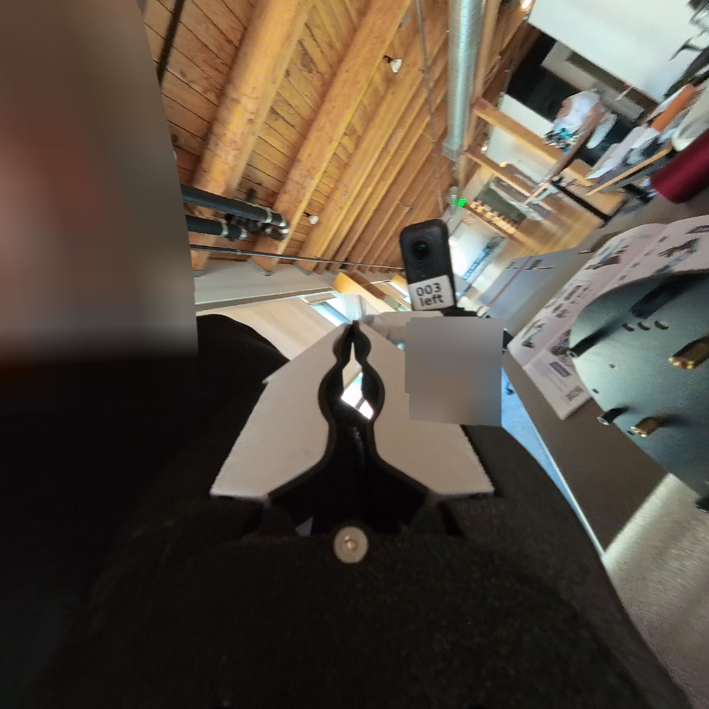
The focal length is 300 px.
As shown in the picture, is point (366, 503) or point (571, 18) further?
point (571, 18)

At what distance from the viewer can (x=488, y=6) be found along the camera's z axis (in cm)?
359.7

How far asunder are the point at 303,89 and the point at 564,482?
3.736 metres

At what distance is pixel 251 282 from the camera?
3.465 m

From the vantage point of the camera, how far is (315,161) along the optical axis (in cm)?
332.8

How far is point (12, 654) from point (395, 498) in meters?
0.188

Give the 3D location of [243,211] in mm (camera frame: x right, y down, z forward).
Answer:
(-929, -1203, 2500)

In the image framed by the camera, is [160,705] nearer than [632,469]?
Yes

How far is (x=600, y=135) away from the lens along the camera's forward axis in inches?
119.91

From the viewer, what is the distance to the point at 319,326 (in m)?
3.720

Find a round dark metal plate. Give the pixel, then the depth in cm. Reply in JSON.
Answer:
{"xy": [652, 364], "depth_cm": 12.5}

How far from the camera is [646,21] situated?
4113 mm

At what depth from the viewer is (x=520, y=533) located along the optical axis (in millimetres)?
57

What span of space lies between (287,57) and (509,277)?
10.350 feet

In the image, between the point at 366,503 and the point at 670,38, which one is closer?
the point at 366,503

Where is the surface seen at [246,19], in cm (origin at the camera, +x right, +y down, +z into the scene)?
(-75.3, -232.8, 206.6)

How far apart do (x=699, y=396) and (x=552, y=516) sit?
0.367 ft

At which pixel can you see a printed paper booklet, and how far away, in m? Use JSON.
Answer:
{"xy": [555, 349], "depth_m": 0.481}

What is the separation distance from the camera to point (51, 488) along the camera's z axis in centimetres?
17.5
